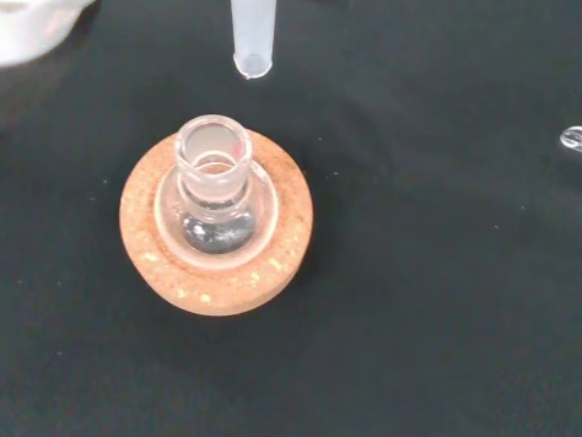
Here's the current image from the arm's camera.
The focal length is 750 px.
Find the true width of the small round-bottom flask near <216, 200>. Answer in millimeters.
48
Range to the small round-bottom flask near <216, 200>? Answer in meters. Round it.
0.27
